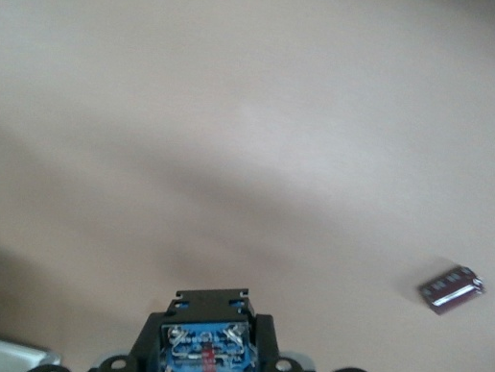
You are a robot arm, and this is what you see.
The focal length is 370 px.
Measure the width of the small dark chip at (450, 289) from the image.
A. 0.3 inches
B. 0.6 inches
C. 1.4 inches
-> C
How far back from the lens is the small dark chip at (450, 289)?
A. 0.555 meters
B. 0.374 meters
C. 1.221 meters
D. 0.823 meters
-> B
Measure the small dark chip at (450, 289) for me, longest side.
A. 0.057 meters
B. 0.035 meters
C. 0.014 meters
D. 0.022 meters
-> A
